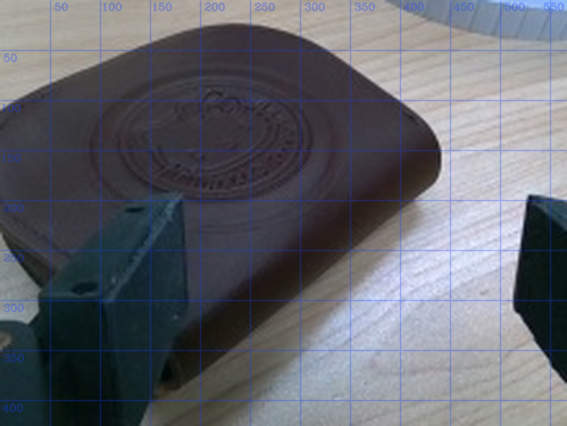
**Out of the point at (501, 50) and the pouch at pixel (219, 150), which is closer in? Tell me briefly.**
the pouch at pixel (219, 150)

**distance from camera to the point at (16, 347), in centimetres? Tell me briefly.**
Roughly 6.5cm.

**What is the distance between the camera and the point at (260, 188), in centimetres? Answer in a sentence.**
Its depth is about 13.4cm.

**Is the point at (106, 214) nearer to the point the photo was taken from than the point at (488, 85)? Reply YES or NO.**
YES

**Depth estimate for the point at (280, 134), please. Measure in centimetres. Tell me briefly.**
Around 14.6cm.

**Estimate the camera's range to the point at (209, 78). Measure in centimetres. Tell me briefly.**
Depth: 16.1cm.

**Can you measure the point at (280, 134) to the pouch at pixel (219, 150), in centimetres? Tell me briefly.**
Approximately 1.7cm.

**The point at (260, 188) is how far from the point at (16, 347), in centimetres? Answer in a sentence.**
It's about 7.6cm.

